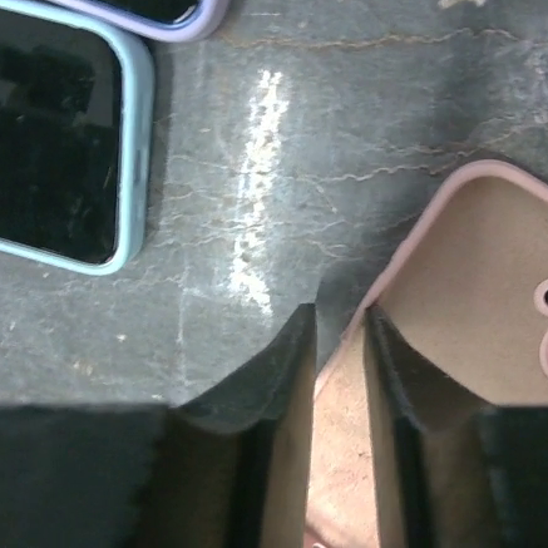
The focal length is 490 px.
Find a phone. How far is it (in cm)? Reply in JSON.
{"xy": [52, 97], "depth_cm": 13.5}
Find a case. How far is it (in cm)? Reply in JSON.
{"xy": [132, 53], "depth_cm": 12.9}
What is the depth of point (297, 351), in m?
0.10
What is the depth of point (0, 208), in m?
0.15
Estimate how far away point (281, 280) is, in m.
0.16
